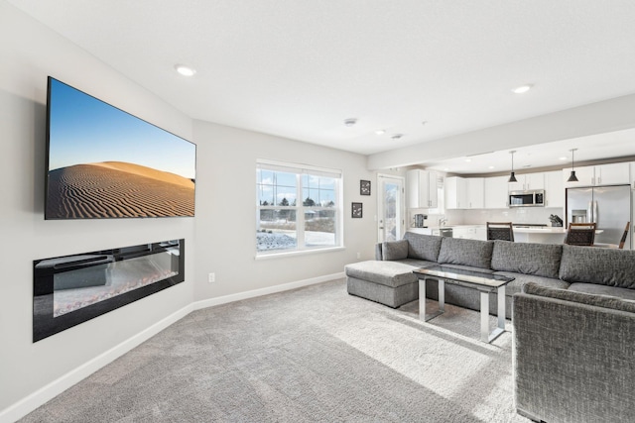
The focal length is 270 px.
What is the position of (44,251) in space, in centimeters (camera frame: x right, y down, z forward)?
(-179, 26, 178)

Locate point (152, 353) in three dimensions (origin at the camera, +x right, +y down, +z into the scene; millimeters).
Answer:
(-1444, 1241, 2377)

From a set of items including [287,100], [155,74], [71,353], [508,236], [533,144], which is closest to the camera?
[71,353]

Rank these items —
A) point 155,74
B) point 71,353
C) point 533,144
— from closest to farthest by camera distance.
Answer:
point 71,353
point 155,74
point 533,144

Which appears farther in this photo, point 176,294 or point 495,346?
point 176,294

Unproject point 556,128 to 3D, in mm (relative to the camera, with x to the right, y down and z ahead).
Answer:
(2877, -1005, 3277)

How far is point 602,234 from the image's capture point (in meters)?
5.32

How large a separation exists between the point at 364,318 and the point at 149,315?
2.26 metres

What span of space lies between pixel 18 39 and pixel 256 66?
1.45m

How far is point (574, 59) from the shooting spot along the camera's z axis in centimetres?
216

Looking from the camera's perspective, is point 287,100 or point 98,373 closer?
point 98,373

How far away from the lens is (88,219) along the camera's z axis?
206cm

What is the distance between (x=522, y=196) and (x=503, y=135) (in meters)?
4.16

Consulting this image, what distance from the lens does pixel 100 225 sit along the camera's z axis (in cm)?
221

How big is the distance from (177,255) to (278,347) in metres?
1.61

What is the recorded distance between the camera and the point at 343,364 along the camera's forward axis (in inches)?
86.1

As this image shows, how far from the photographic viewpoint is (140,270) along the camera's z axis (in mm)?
2604

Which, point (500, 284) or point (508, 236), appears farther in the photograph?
point (508, 236)

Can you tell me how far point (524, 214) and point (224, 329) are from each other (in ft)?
25.9

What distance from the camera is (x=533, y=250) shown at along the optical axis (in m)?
3.33

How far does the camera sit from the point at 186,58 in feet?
7.03

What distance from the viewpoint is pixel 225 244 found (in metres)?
3.71

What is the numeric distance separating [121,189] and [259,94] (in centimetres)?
154
